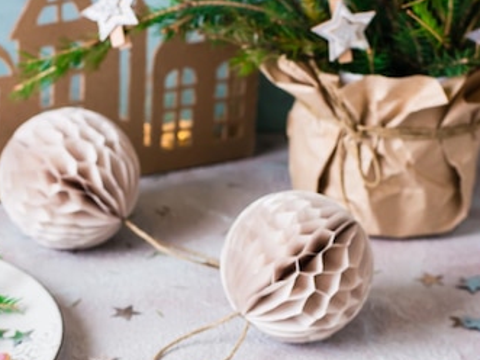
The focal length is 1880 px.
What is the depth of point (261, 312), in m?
1.06
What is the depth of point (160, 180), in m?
1.29
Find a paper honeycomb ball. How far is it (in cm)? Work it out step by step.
Pixel: (296, 266)
Edges: (234, 222), (360, 309)
Size in pixels = √((360 − 234)² + (309 − 222)²) = 153 px
Real size ≈ 8.6 cm
Distance = focal length × real size / size in pixels = 1880 × 8.6 / 153 = 105.7 cm
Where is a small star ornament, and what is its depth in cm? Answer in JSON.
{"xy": [344, 31], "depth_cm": 113.6}
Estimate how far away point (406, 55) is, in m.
1.18
